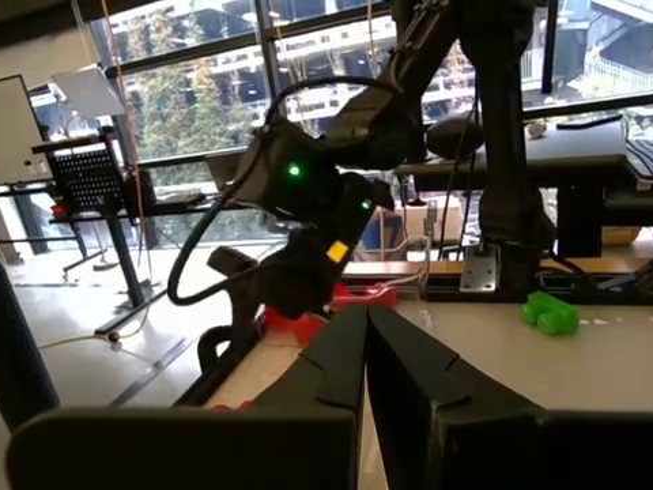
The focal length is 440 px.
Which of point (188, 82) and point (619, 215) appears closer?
point (619, 215)

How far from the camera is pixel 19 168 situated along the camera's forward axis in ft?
11.390

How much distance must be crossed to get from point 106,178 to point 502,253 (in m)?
2.129

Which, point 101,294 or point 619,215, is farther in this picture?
point 101,294

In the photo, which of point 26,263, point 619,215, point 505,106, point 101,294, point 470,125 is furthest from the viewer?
point 26,263

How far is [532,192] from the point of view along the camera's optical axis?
602 mm

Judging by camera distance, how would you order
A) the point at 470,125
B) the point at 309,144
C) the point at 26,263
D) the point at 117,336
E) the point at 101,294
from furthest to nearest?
the point at 26,263
the point at 101,294
the point at 117,336
the point at 470,125
the point at 309,144

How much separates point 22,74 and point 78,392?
9.449 ft

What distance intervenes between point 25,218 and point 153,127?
171.8 centimetres

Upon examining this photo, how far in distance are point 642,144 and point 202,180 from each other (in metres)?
3.049

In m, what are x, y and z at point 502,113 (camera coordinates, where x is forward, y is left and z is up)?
(0.558, -0.220, 0.164)

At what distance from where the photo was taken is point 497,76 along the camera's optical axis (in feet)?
1.770

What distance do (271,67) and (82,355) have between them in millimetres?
2347

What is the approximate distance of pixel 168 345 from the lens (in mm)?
2420

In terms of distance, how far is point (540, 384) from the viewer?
468 millimetres

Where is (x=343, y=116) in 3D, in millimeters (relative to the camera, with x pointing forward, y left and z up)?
(423, -16, 123)

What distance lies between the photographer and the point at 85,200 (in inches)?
90.99

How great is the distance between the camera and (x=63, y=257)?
13.570 ft

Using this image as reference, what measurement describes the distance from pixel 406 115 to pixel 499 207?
0.267 m

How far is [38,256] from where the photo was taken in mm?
4243

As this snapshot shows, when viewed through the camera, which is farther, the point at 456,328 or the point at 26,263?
the point at 26,263

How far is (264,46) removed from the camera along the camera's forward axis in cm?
325.2

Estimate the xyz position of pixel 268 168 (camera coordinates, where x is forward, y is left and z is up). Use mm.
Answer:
(351, 46, 61)
